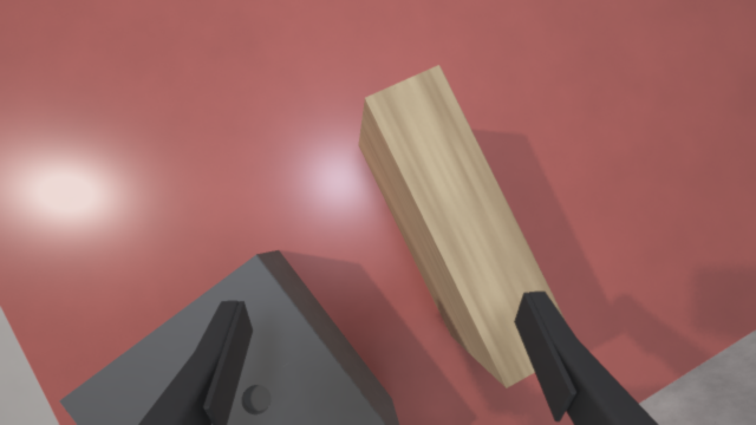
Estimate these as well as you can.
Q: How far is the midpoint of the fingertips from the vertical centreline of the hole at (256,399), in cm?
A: ~7cm
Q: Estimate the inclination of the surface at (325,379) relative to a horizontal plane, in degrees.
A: ~0°
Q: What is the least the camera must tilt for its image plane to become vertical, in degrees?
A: ~84°
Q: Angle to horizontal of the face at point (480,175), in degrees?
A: ~0°
